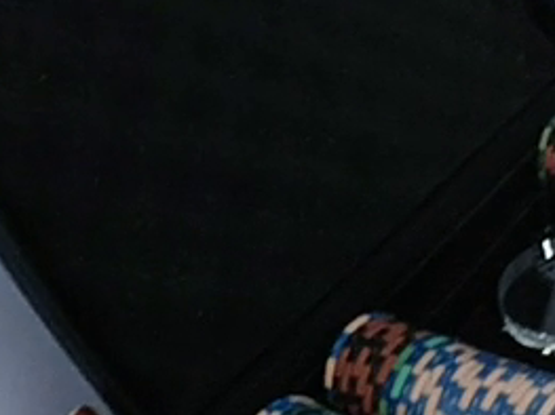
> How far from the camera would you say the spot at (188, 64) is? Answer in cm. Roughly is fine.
The distance from the camera to the spot at (188, 64) is 25 centimetres.
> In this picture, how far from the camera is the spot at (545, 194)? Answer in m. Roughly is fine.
Along the camera's viewing axis, the spot at (545, 194) is 0.30 metres out.
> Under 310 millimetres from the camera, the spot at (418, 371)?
Yes.
